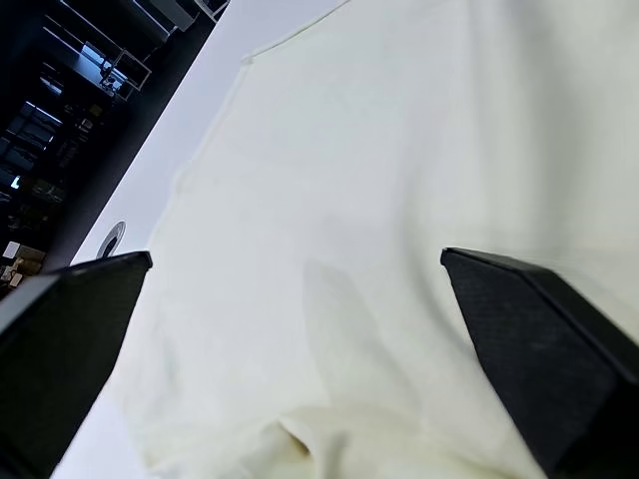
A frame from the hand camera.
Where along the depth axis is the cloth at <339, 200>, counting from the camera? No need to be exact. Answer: 6 in
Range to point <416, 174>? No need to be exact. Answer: 5 in
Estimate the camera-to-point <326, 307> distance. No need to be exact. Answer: 5 in
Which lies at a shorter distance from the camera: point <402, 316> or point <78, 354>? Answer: point <78, 354>
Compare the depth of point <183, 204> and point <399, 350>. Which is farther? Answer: point <183, 204>
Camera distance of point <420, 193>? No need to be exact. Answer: 5 in
